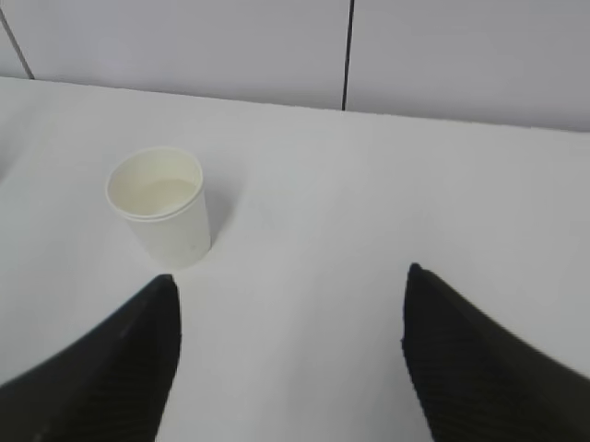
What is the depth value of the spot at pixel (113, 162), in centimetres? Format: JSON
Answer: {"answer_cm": 48.1}
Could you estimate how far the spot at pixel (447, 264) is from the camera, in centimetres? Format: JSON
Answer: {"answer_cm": 38.2}
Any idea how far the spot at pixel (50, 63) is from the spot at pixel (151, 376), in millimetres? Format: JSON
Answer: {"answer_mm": 598}
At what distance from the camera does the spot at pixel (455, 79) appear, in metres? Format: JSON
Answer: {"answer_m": 0.497}
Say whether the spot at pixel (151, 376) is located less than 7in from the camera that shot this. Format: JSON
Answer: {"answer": true}
